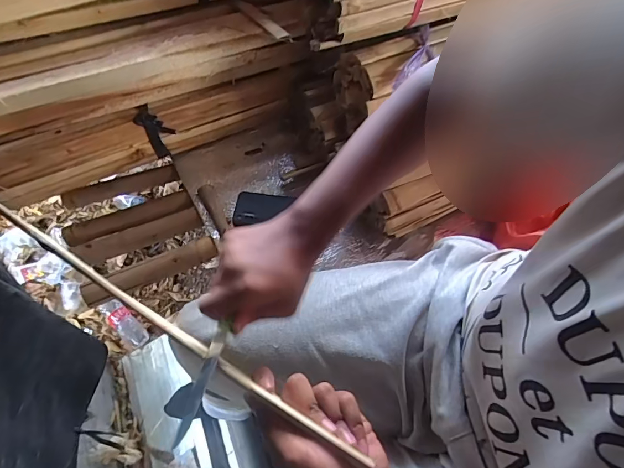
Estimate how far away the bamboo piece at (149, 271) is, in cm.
66.1
